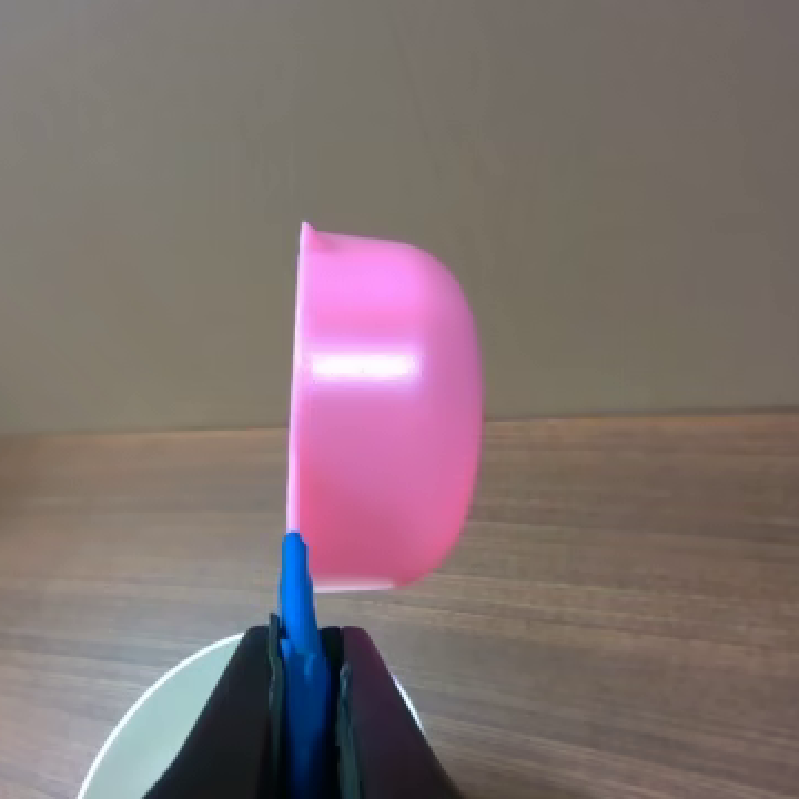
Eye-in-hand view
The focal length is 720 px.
[request] how long is the pink scoop at x=385, y=422 actually, not in the image
Use cm. Tell me briefly.
[reply] About 6.1 centimetres.
[request] To grasp the pink scoop at x=385, y=422, what opening width is needed? Use cm. Tell me briefly.
[reply] 3.2 centimetres or so.
[request] Depth estimate for the pink scoop at x=385, y=422, please. Use cm. Tell me briefly.
[reply] Around 11.6 centimetres.
